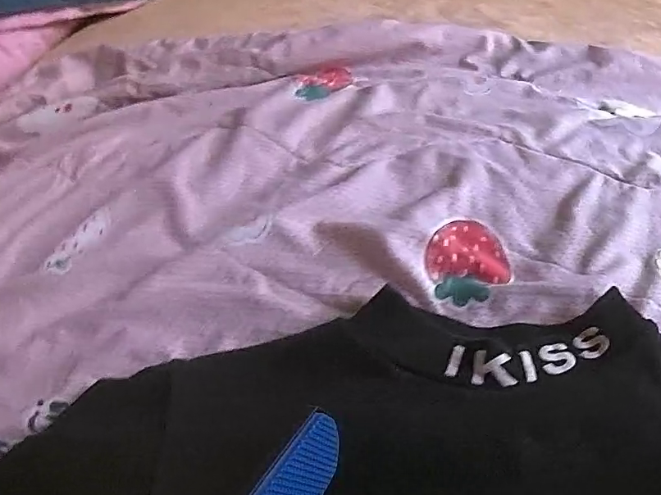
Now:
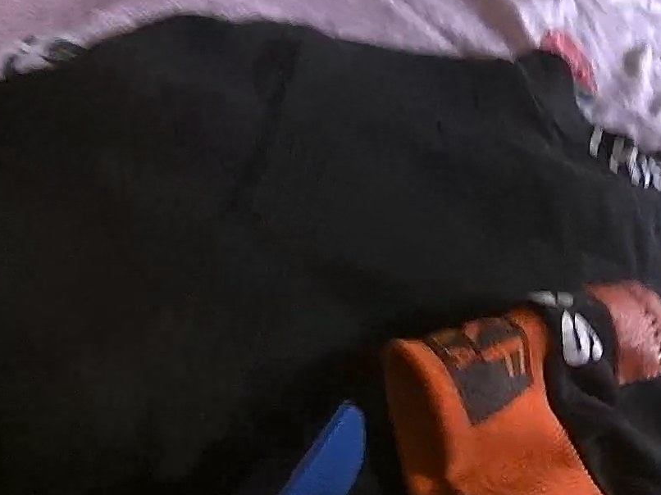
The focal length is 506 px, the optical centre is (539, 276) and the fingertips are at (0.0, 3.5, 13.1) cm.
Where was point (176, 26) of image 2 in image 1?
[95, 392]
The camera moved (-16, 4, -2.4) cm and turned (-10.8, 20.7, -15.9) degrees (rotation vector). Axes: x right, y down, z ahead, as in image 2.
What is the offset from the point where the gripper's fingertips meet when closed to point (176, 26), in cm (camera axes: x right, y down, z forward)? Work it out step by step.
In image 1: (95, 392)
Lens distortion: too large to triangulate
Depth by eye ≈ 11.1 cm
Right of the camera ≈ -11.1 cm
Down from the camera ≈ -7.7 cm
From the fingertips = (right, down, depth) - fingertips = (-11.1, -7.7, 11.1) - (0.0, 3.5, 13.1) = (-11.1, -11.2, -2.0) cm
Between the fingers? no
